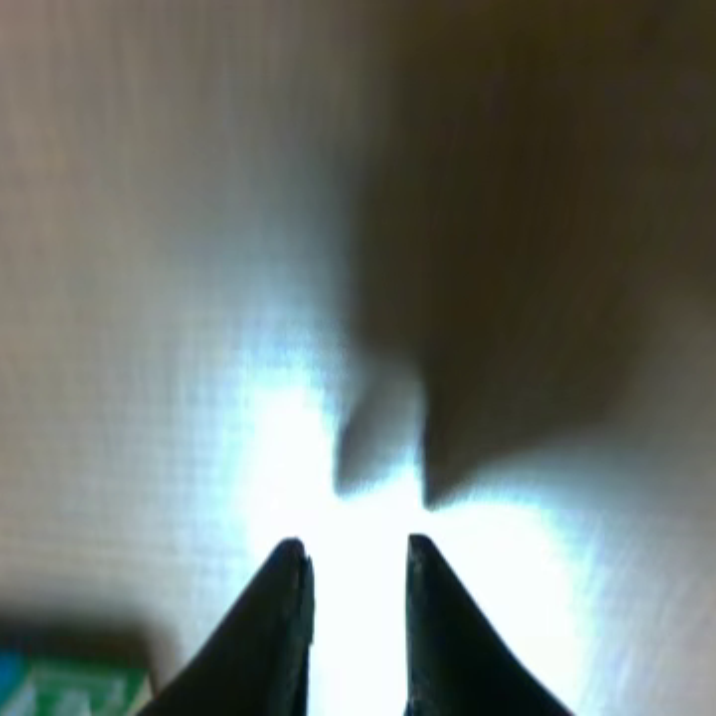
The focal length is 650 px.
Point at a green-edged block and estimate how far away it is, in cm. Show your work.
Position in the image: (86, 679)
Endpoints: (16, 688), (150, 688)
Size in the image = 150 − 16 = 134 px
Physical size ≈ 2.9 cm
Depth = focal length × physical size / size in the image = 650 × 2.9 / 134 = 14.1 cm
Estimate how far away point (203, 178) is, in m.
0.096
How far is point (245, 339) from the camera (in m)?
0.103
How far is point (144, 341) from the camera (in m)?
0.107
